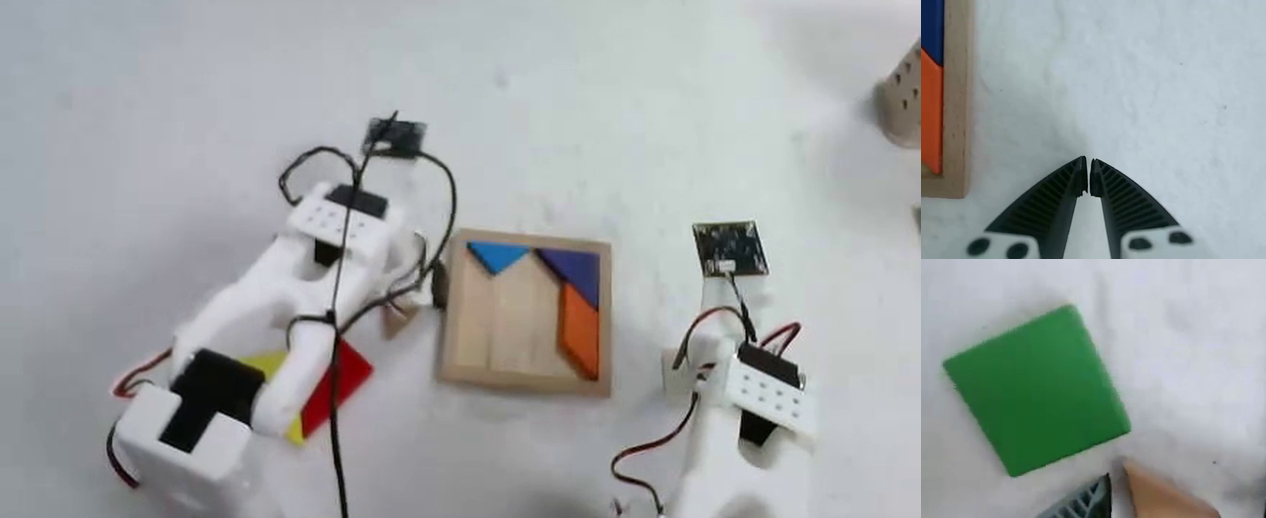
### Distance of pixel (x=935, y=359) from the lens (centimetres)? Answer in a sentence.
The camera is 11.5 centimetres from pixel (x=935, y=359).

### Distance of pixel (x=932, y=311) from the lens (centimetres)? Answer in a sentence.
The camera is 11.2 centimetres from pixel (x=932, y=311).

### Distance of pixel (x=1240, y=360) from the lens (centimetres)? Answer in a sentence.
The camera is 10.9 centimetres from pixel (x=1240, y=360).

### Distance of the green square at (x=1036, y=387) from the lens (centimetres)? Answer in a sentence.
The camera is 10.6 centimetres from the green square at (x=1036, y=387).

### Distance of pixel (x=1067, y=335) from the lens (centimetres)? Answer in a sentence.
The camera is 10.3 centimetres from pixel (x=1067, y=335).

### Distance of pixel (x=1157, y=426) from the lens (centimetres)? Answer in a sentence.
The camera is 11.5 centimetres from pixel (x=1157, y=426).

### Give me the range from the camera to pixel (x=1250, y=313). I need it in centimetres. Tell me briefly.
Roughly 10.5 centimetres.

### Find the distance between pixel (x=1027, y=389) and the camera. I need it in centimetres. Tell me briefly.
10.7 centimetres, roughly.

